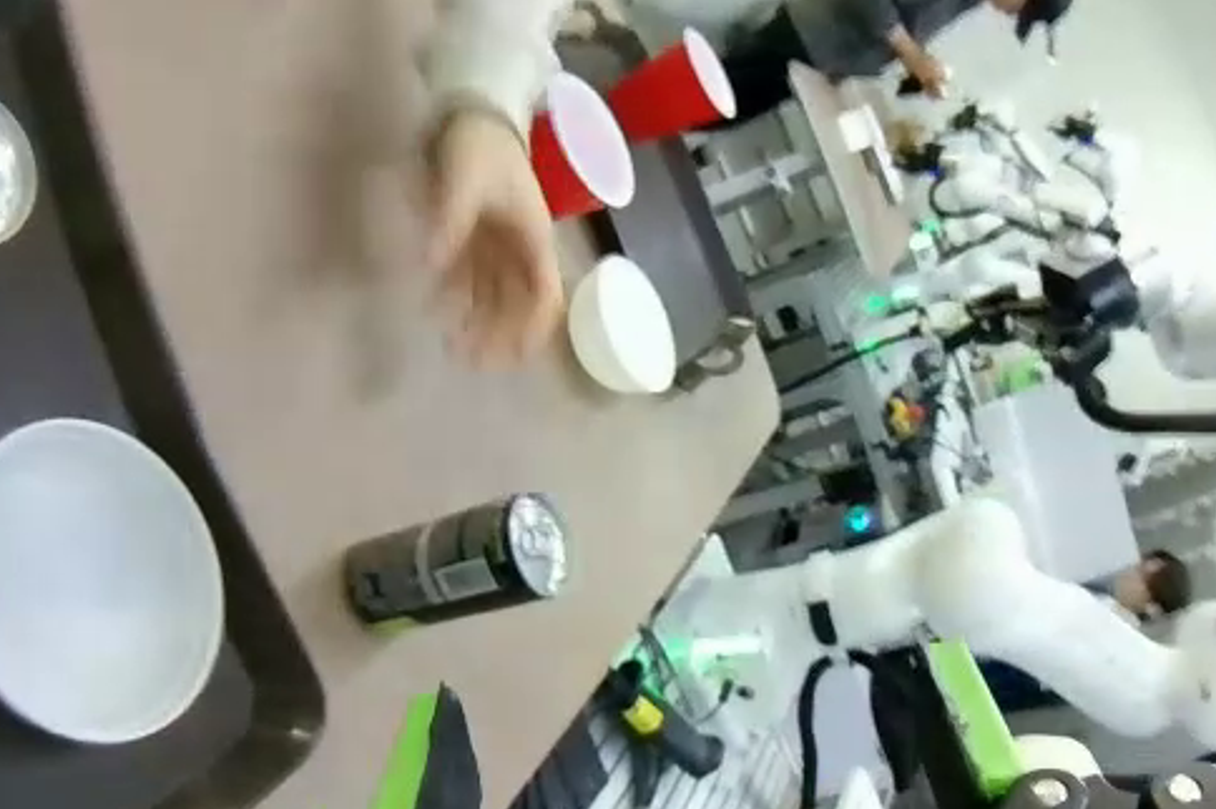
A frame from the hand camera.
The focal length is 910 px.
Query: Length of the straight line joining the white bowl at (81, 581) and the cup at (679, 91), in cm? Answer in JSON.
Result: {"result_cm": 68.9}
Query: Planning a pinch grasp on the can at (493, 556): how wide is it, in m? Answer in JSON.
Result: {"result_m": 0.049}
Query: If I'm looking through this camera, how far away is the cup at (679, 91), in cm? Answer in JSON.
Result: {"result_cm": 84.8}
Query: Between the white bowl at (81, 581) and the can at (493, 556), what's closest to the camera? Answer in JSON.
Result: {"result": "white bowl"}
